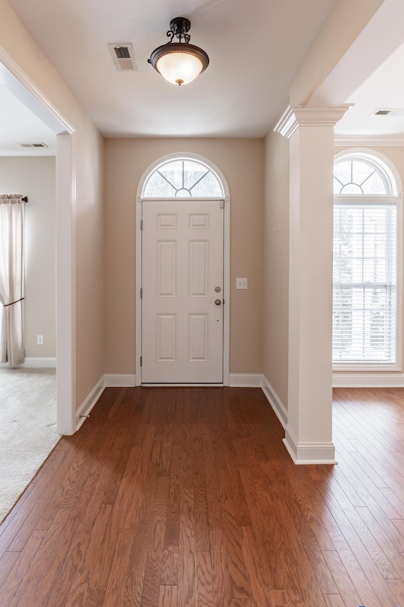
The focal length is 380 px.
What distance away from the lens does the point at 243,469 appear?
2529 mm

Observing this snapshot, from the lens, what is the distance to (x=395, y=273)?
4.25 meters

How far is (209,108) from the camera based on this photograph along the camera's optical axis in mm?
3246

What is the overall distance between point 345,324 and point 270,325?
104cm

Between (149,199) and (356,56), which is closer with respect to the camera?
(356,56)

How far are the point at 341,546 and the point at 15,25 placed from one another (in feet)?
10.2

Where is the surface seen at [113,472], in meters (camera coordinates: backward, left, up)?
(-2.47, 0.57, -1.08)

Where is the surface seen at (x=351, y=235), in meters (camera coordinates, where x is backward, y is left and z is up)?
(-4.25, -1.66, 0.76)

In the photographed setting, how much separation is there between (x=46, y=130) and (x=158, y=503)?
3654mm

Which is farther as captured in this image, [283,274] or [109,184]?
[109,184]

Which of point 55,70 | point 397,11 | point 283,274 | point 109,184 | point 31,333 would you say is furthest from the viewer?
point 31,333

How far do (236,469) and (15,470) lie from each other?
1.42 m

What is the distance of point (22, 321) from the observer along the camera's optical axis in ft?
16.1

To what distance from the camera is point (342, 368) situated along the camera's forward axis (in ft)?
14.1

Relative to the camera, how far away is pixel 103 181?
4029 mm

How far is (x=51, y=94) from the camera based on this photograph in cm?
248

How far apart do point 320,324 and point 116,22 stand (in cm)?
219

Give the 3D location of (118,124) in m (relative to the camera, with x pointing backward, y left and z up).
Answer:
(-3.60, 0.80, 1.72)

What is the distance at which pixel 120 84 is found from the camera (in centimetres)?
278

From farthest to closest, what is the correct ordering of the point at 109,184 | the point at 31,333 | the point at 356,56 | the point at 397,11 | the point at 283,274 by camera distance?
the point at 31,333, the point at 109,184, the point at 283,274, the point at 356,56, the point at 397,11

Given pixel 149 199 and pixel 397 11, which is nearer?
pixel 397 11

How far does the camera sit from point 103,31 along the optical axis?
2.15 metres

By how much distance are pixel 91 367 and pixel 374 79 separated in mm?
3370
